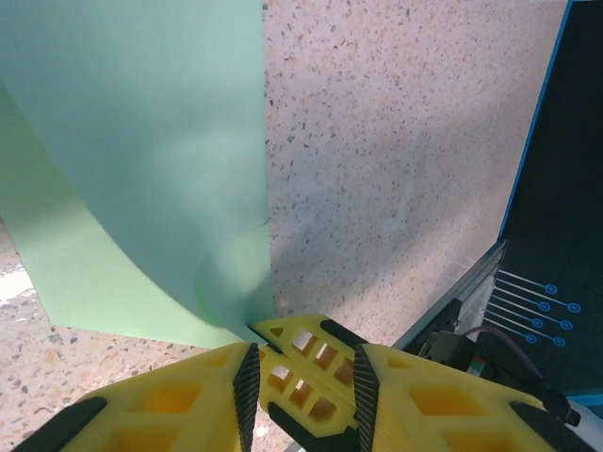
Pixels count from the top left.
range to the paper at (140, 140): 12.0 centimetres
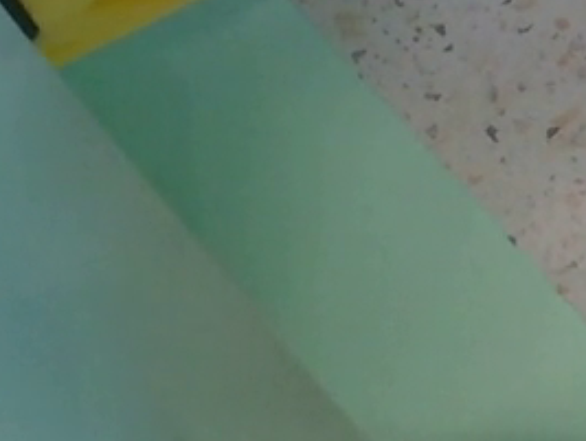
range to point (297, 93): 14.2 centimetres
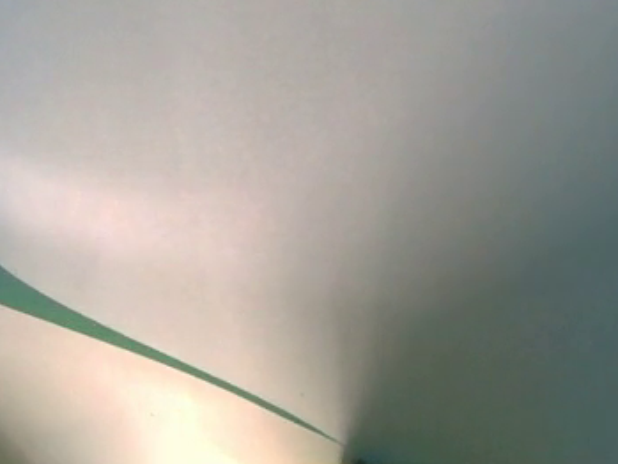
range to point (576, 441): 7.4 centimetres
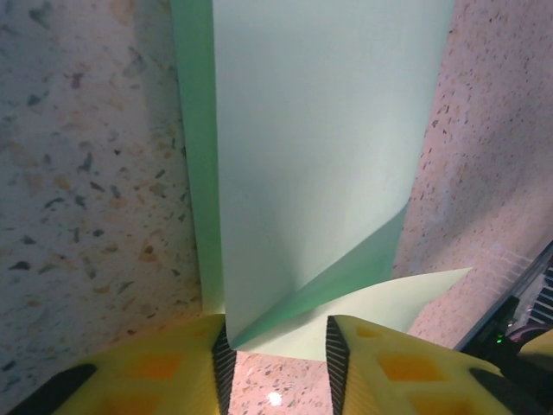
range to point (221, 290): 8.2 centimetres
